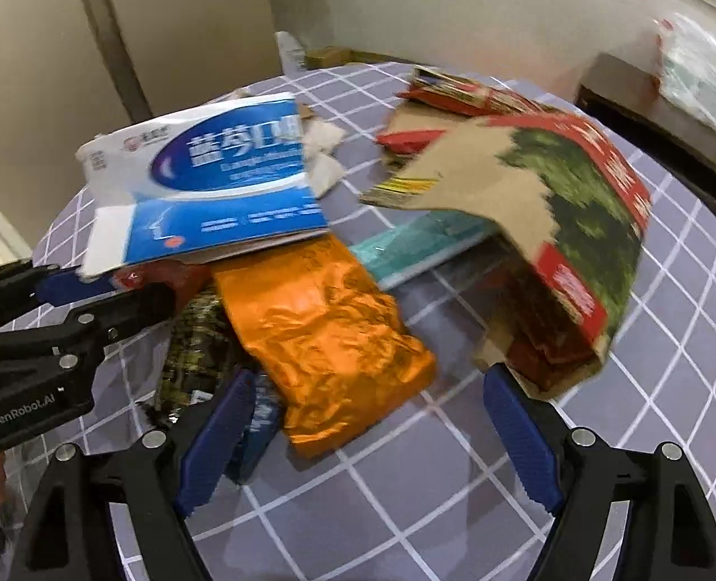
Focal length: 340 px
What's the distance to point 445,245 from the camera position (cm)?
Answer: 15 cm
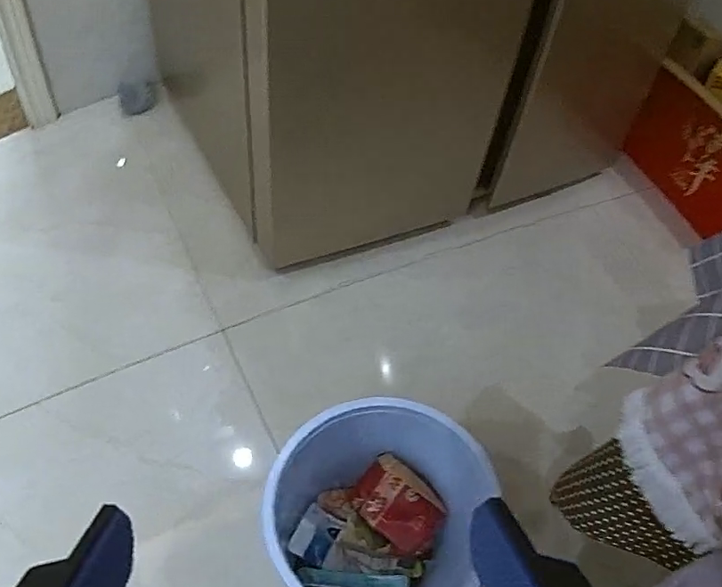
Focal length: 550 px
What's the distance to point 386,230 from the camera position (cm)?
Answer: 101 cm
